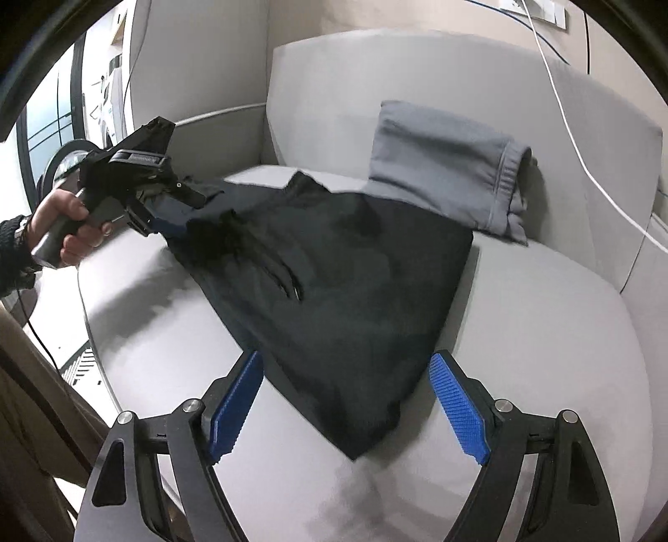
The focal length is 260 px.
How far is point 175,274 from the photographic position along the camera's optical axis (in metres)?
0.284

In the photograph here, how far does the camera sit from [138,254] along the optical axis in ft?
1.054

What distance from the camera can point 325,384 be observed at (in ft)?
0.575

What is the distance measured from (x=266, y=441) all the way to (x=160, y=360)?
134 mm

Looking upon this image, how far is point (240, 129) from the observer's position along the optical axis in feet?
1.878

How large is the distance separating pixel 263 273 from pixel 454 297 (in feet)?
0.678

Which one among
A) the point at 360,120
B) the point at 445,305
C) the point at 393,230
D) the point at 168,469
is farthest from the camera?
the point at 360,120

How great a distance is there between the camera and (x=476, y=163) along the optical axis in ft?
1.173

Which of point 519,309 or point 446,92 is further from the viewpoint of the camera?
point 446,92

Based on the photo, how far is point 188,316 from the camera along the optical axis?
0.777 feet

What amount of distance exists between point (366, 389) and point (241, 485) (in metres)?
0.118

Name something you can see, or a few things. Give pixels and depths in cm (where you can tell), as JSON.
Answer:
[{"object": "light grey sofa seat", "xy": [542, 334], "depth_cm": 21.7}, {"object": "white cable", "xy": [581, 161]}, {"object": "sofa backrest", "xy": [334, 84], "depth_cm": 48.2}]

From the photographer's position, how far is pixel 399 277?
0.242 metres

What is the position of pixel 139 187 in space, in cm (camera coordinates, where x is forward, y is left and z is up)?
(22.4, 23.9, 11.6)

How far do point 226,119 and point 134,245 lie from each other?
410 millimetres

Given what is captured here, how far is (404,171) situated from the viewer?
1.434 feet

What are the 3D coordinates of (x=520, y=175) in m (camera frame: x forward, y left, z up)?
(0.355, -0.336, 0.201)

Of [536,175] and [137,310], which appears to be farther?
[536,175]
